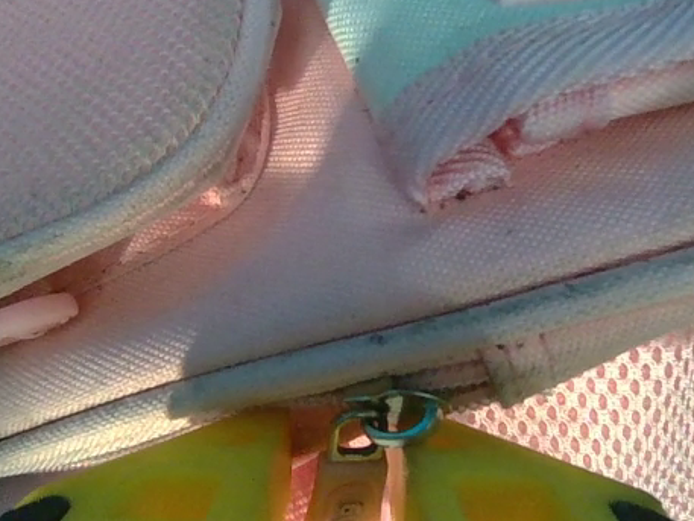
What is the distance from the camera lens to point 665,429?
0.119 m

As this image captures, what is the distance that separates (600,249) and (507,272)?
12mm

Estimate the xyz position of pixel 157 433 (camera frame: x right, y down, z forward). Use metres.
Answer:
(-0.027, 0.025, 0.085)

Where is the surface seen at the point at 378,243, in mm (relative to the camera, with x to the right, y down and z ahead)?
(4, -2, 84)

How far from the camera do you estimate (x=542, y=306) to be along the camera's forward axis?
0.255 feet

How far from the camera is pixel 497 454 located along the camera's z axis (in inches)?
2.95

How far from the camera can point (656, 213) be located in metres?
0.079

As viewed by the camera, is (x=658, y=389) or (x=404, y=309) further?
(x=658, y=389)

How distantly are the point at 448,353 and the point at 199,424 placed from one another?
37 millimetres

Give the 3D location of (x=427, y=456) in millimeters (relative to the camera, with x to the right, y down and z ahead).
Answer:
(10, 24, 75)

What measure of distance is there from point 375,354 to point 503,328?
17 mm

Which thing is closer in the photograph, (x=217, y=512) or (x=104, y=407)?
(x=217, y=512)

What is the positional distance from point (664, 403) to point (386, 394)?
67 mm

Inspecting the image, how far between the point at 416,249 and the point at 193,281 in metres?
0.034

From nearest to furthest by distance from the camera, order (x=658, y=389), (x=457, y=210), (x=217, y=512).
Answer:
(x=217, y=512)
(x=457, y=210)
(x=658, y=389)

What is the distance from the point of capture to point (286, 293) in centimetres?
8.5

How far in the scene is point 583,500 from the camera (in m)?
0.065

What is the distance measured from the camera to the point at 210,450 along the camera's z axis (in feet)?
0.246

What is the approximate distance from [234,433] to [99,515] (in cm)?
2.1

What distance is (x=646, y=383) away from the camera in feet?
0.381

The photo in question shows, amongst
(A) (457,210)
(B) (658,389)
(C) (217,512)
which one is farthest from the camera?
(B) (658,389)

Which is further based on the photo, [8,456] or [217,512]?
[8,456]

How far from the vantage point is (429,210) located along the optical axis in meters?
0.084
